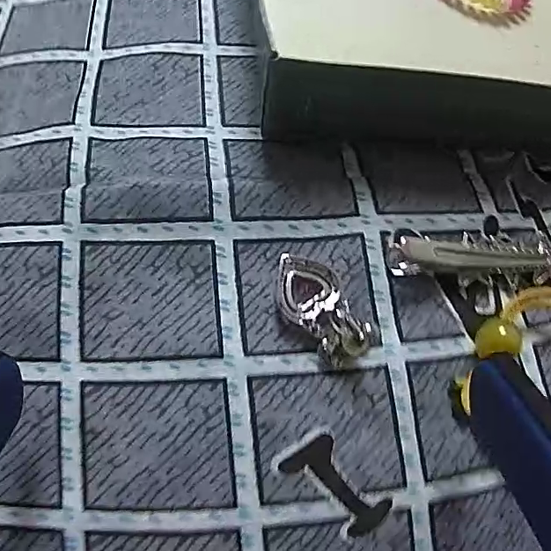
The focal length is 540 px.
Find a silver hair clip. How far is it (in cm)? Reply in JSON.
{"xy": [314, 306], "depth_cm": 14.6}
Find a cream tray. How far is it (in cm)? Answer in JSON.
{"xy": [372, 25], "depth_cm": 21.1}
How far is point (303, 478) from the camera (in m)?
0.122
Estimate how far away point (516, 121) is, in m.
0.167
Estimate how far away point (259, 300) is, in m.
0.148
